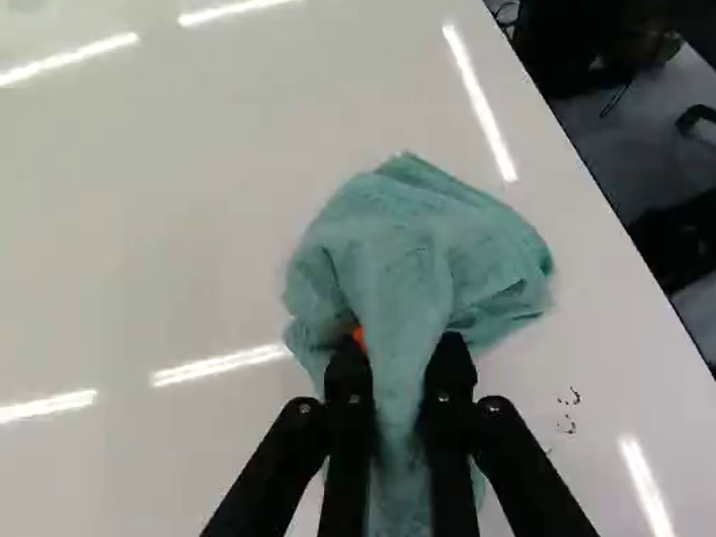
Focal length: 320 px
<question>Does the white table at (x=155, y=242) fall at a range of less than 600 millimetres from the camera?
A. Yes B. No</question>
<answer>A</answer>
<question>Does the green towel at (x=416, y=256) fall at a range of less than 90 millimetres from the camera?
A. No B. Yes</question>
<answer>A</answer>
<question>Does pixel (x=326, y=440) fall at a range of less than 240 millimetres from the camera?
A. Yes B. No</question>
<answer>A</answer>
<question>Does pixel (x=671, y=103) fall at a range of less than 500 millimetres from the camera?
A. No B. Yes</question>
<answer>A</answer>
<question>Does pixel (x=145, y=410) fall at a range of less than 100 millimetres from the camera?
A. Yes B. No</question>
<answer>B</answer>
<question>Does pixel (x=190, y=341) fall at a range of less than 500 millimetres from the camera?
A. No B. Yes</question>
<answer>B</answer>
